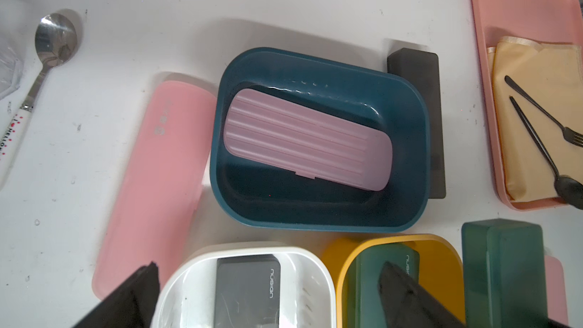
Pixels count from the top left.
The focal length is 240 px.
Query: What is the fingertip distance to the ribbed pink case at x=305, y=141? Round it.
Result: roughly 20 centimetres
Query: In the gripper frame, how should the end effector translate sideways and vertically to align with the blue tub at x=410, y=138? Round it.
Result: In the gripper's own frame, pointing the fingers straight at the blue tub at x=410, y=138 calls for a shift of 17 centimetres to the right and 4 centimetres down.
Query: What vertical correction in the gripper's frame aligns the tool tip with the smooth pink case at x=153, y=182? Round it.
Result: Go 6 centimetres down.
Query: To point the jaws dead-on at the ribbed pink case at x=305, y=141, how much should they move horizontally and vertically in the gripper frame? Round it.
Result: The gripper should go 4 centimetres to the right and 4 centimetres down.
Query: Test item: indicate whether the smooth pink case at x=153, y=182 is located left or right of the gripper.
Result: Left, as far as I can tell.
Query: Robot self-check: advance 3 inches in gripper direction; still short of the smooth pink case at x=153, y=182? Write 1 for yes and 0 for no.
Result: 1
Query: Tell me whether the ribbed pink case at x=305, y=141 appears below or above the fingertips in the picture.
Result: The ribbed pink case at x=305, y=141 appears above the fingertips in the picture.
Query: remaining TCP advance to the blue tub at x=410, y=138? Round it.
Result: 20 centimetres from the fingertips.
